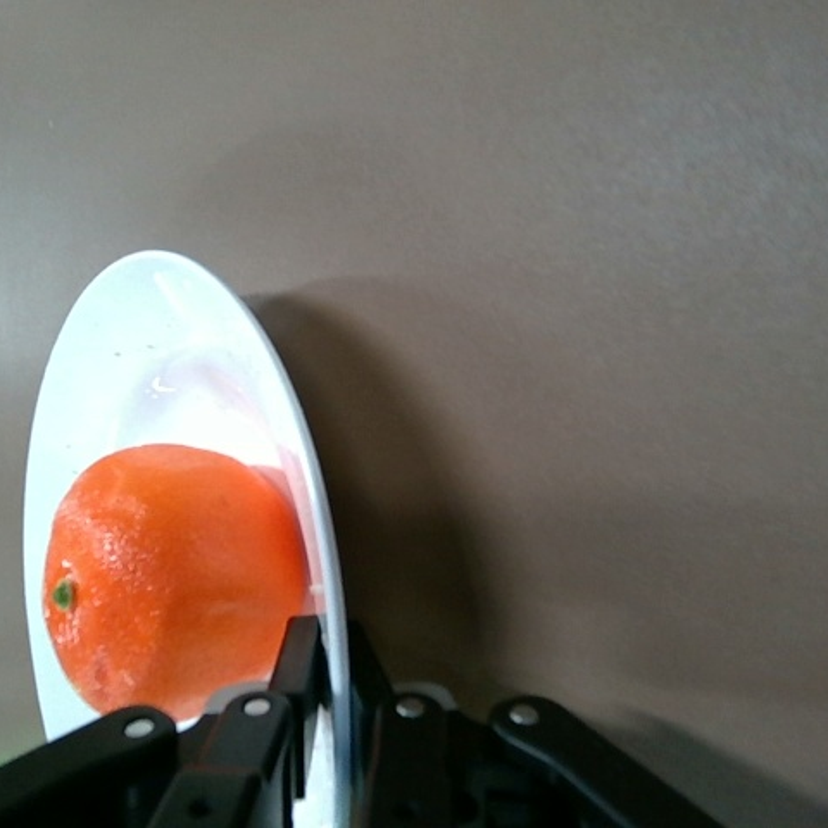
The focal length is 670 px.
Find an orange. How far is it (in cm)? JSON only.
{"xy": [175, 578], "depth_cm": 15.3}
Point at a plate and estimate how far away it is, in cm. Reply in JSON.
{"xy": [163, 357], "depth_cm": 22.9}
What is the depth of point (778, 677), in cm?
11.2
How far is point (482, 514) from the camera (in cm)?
15.6
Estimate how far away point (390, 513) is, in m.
0.18
